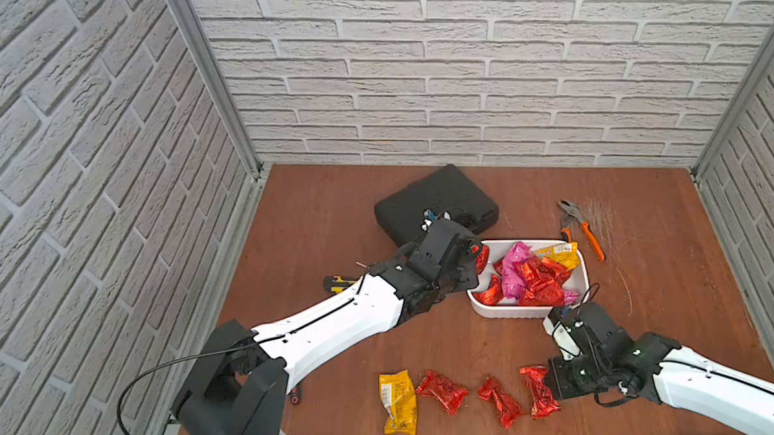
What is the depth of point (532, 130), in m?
1.18
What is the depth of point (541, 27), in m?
0.97
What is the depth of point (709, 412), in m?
0.55
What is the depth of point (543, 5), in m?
0.94
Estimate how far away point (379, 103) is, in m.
1.12
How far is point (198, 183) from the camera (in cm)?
101.3
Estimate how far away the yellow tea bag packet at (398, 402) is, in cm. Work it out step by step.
Edges: (394, 370), (403, 433)
Actual size ≈ 10.5 cm
Apparent size = sqrt((403 - 394)^2 + (433 - 370)^2) = 64 px
Focal length ≈ 470 px
Distance from the camera = focal length * actual size / apparent size = 470 * 10.5 / 64 = 77.1 cm
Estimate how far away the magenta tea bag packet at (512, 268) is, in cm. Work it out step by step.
Edges: (505, 294), (520, 241)
Actual size ≈ 11.4 cm
Apparent size = sqrt((520 - 505)^2 + (294 - 241)^2) = 55 px
Distance from the camera = focal length * actual size / apparent size = 470 * 11.4 / 55 = 97.4 cm
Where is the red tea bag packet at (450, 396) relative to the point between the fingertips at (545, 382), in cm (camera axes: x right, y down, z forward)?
-17.2, 1.6, -2.2
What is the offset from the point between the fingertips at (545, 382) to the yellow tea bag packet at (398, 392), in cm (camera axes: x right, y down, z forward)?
-26.2, 0.4, -3.6
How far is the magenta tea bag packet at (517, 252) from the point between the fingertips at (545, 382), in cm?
26.4
